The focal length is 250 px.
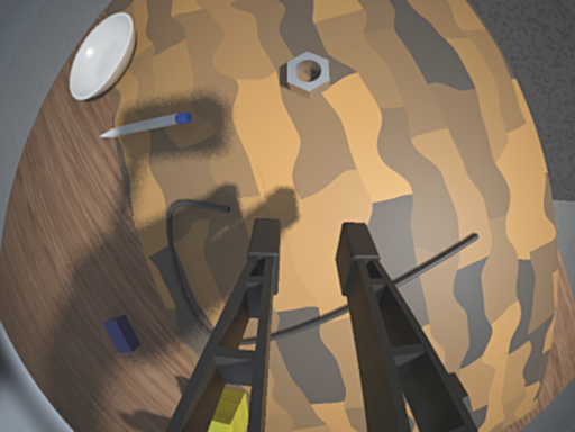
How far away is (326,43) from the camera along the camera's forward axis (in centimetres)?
14.6

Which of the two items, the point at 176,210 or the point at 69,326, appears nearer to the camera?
the point at 176,210

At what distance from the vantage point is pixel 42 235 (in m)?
0.213

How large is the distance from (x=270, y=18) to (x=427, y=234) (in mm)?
193

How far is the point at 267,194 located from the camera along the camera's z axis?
161mm

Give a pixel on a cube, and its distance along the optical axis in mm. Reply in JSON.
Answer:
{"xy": [230, 412], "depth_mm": 153}

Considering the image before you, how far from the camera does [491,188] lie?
13.6 cm

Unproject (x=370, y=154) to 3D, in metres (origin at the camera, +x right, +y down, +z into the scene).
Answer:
(0.052, -0.038, 0.149)

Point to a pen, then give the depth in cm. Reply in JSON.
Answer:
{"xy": [149, 124], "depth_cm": 16.3}

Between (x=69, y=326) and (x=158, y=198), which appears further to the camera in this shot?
(x=69, y=326)

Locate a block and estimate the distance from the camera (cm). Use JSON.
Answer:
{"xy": [121, 334], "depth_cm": 18.0}

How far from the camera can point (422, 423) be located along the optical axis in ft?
0.137

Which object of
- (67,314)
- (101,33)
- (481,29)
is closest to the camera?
(481,29)

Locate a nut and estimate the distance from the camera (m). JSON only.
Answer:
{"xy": [308, 64], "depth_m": 0.143}

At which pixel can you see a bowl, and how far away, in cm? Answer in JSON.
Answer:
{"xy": [102, 56], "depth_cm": 17.2}

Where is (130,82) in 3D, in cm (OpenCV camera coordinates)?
(-14.0, -11.9, 17.2)

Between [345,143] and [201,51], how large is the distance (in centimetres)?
13.4

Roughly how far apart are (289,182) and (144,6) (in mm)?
246

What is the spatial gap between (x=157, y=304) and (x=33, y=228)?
0.247 meters

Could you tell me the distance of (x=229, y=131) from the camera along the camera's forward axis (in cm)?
16.2

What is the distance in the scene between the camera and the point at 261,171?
16.1 centimetres

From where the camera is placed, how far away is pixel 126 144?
0.580ft
